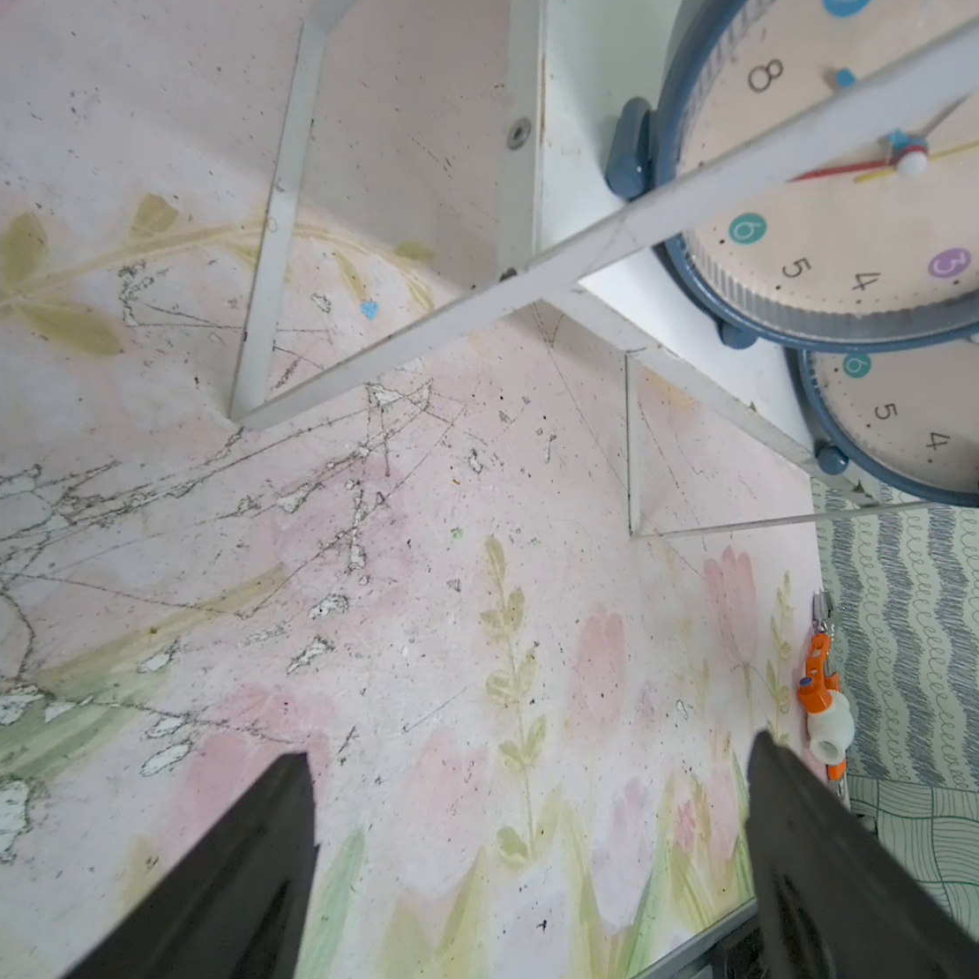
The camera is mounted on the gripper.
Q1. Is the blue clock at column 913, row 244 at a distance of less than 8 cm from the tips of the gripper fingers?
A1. No

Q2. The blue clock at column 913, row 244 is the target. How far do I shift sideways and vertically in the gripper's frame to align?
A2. 10.5 cm to the right, then 6.1 cm up

